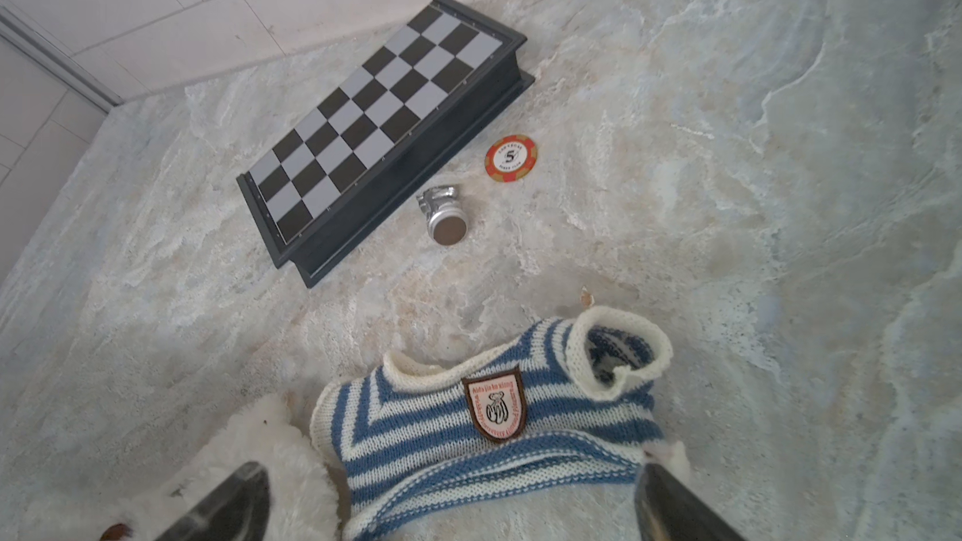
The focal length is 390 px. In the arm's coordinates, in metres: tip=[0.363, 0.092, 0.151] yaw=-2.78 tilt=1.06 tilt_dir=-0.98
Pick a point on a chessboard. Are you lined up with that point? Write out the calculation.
Chessboard: at (404, 91)
Spot straight below the gripper: (536, 503)
Gap right in the picture ≈ -0.064 m
Gap up in the picture ≈ 0.278 m
Picture right, in the arm's axes = (cos(yaw), sin(yaw)) = (cos(-2.78), sin(-2.78)) = (-0.935, -0.354)
Picture up, in the arm's axes = (-sin(yaw), cos(yaw)) = (0.354, -0.935)
Move = gap right × picture right + gap up × picture up = -0.064 × (-0.935, -0.354) + 0.278 × (0.354, -0.935) = (0.158, -0.237) m
New position = tip + move = (0.363, 0.092) + (0.158, -0.237) = (0.521, -0.145) m
Length of the move = √(0.158² + (-0.237)²) = 0.285 m
Lined up (within 0.02 m)? 0.285 ≥ 0.02, so no
